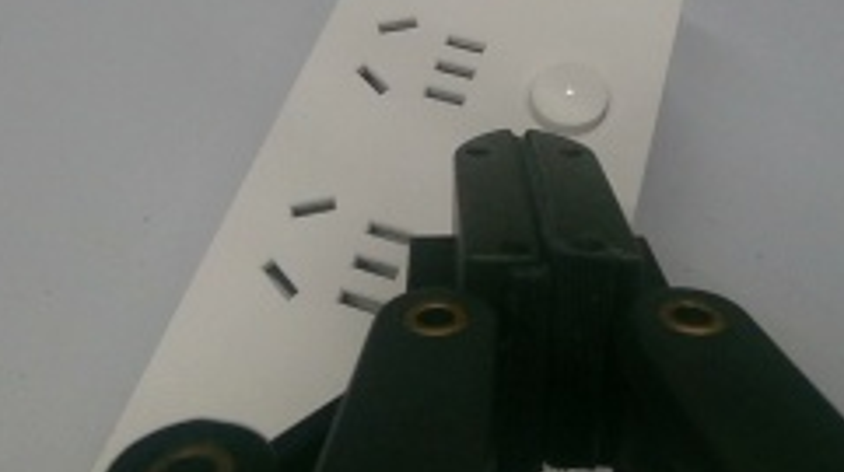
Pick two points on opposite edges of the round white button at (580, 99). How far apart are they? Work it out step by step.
True size ≈ 1.5 cm
Opposite edges: (530, 99), (611, 99)
Size in pixels = 611 − 530 = 81 px
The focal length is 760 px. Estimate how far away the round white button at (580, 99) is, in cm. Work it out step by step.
Distance from the camera = focal length × true size / size in pixels = 760 × 1.5 / 81 = 14.1 cm
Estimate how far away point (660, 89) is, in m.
0.145
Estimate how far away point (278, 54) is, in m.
0.187
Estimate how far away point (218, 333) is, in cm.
12.0
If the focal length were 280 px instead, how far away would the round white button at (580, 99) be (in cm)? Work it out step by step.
Distance from the camera = focal length × true size / size in pixels = 280 × 1.5 / 81 = 5.2 cm
